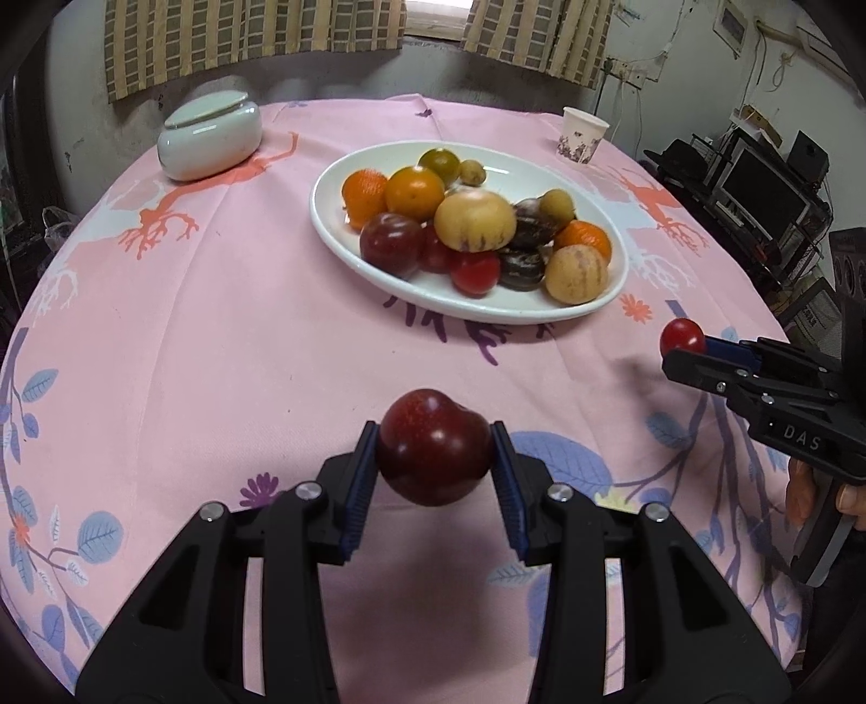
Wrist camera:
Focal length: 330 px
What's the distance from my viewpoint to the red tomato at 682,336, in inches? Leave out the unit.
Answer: 5.8
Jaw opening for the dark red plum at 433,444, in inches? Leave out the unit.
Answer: 1.5
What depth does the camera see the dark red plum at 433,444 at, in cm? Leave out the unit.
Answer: 9.6
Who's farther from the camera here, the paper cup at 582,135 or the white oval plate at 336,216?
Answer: paper cup
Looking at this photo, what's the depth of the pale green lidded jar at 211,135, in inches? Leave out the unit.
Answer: 9.6
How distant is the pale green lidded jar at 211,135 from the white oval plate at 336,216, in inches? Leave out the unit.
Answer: 8.3
